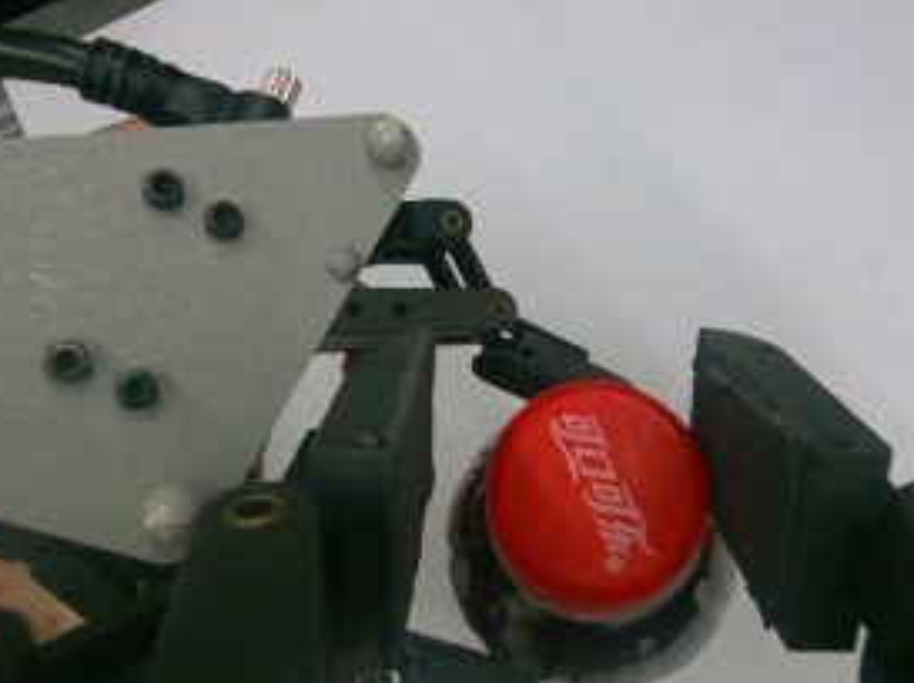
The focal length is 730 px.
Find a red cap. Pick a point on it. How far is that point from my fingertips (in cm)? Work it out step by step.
Where the fingertips would meet: pixel (555, 386), depth ≈ 11.2 cm
Red cap: pixel (594, 483), depth ≈ 9.0 cm
Forward = object depth − fingertip depth = 9.0 − 11.2 = -2.2 cm
Right of the fingertips ≈ 0.3 cm
Down from the fingertips ≈ 1.1 cm
Distance = √(forward² + right² + down²) = √((-2.2)² + 0.3² + 1.1²) = 2.5 cm
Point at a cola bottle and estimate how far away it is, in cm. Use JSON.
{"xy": [590, 560], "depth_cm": 8.8}
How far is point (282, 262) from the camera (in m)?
0.092
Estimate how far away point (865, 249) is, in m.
0.322
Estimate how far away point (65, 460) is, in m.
0.078
